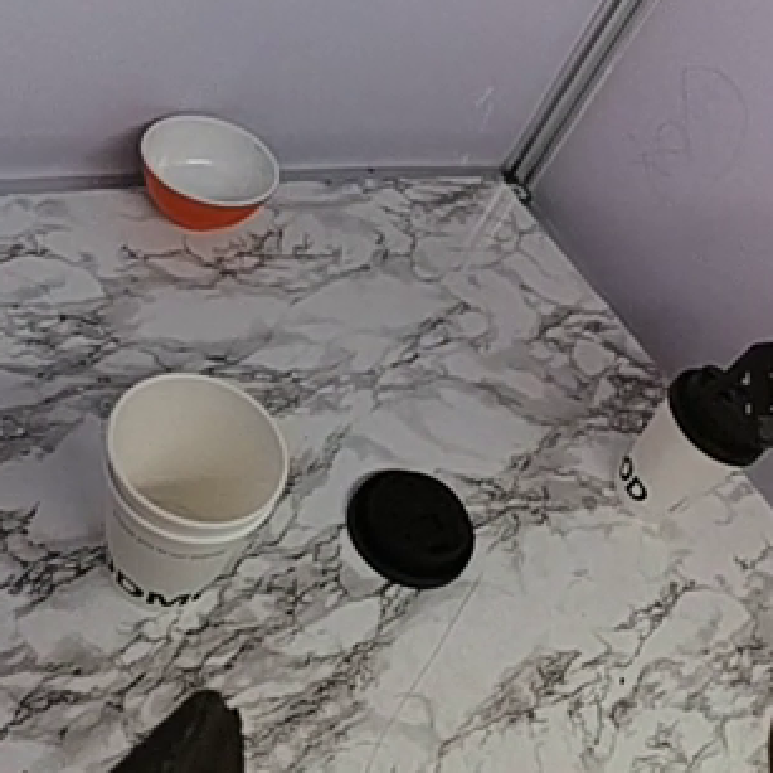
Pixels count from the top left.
> The black lid near x=411, y=527: how wide? Tell me briefly.
Roughly 8.3 cm.
> Given the cup near x=197, y=462 and the black lid near x=411, y=527, return the one farther from the camera. Tell me briefly.
The black lid.
